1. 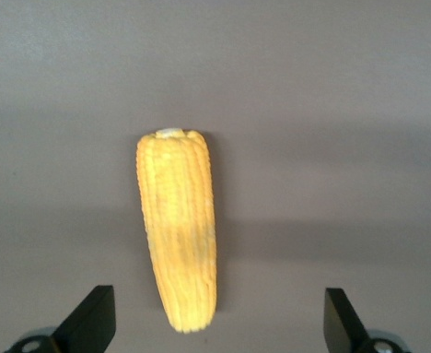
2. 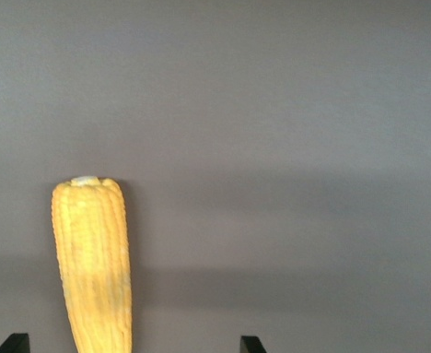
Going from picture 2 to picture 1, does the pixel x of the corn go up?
yes
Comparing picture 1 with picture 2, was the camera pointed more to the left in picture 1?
yes
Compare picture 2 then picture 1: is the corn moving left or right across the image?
right
